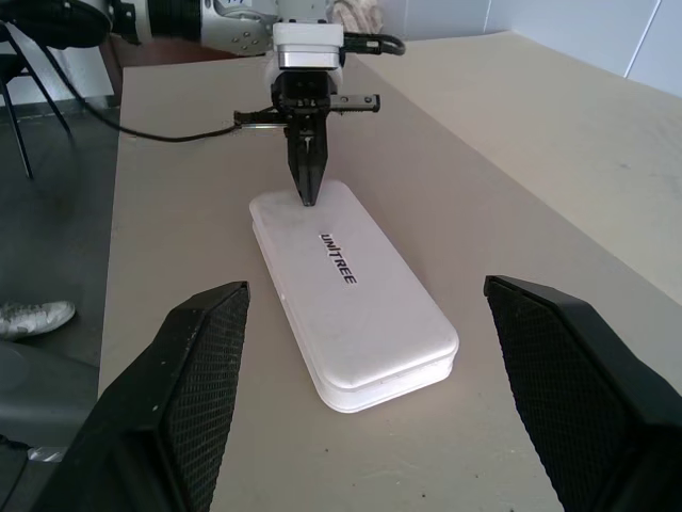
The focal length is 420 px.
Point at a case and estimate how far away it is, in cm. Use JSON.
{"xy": [357, 299], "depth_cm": 27.1}
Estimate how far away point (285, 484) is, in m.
0.21
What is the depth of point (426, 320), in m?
0.26
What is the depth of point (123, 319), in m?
0.29
